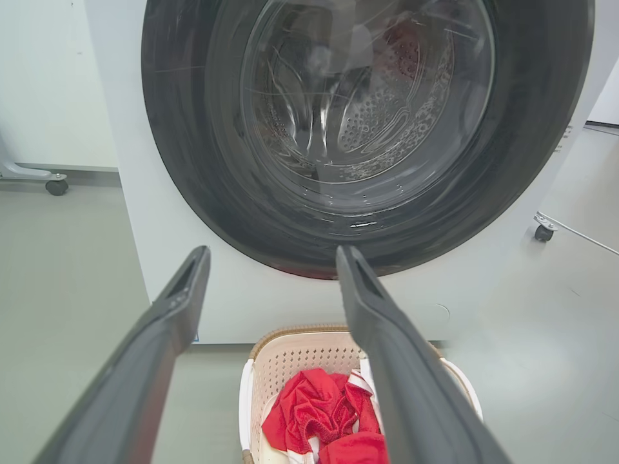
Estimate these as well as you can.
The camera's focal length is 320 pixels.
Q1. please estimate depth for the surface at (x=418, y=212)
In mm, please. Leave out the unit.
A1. 466

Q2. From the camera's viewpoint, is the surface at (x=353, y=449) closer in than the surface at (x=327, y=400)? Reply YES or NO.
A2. YES

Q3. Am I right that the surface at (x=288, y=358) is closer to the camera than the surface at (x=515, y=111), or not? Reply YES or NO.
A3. NO

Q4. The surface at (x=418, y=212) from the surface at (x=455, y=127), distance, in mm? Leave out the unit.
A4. 119

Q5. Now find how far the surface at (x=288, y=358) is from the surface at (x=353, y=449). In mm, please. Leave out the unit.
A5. 147

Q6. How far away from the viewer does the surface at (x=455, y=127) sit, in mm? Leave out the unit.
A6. 437

